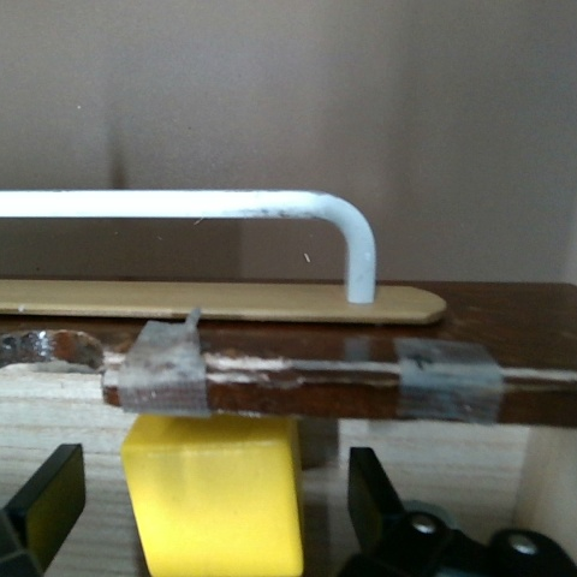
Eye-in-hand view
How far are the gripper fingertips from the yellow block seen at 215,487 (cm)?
~3.3 centimeters

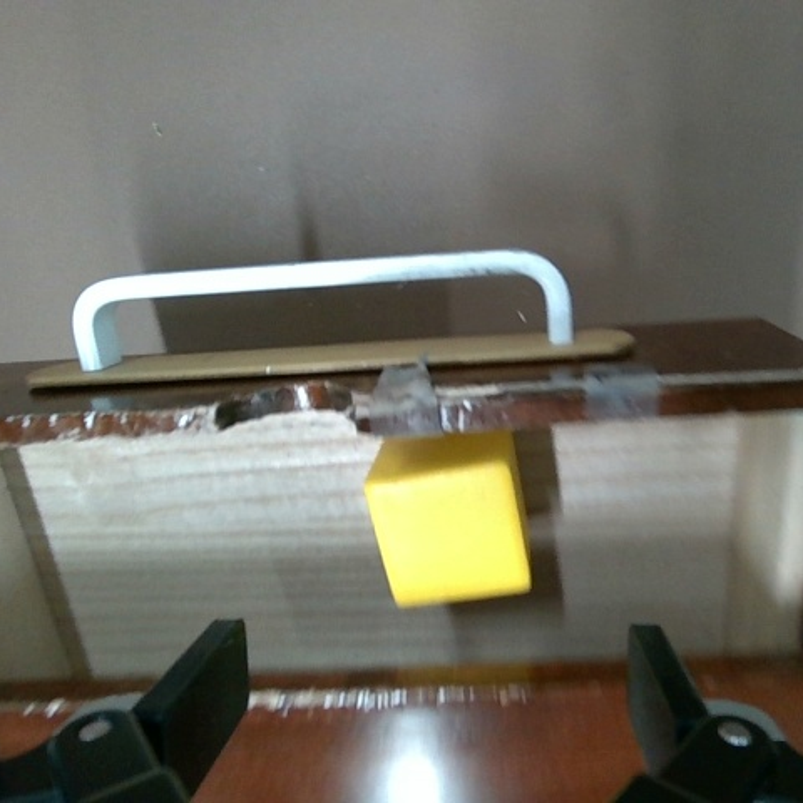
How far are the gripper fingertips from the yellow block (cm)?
~5.6 centimeters

